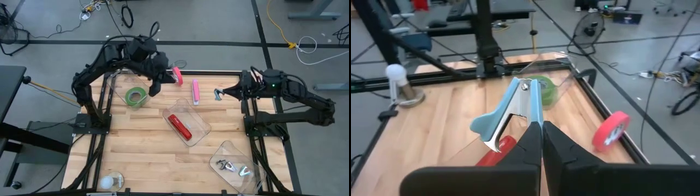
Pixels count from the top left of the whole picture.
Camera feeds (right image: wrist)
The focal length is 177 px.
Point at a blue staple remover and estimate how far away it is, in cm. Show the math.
Position in the image: (509, 111)
Opposite edges: (486, 144), (540, 88)
Apparent size = √((540 − 486)² + (144 − 88)²) = 78 px
Actual size ≈ 5.6 cm
Distance = focal length × actual size ÷ apparent size = 177 × 5.6 ÷ 78 = 12.7 cm
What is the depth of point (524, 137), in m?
0.081
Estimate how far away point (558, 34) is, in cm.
351.7
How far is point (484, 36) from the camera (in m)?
0.666
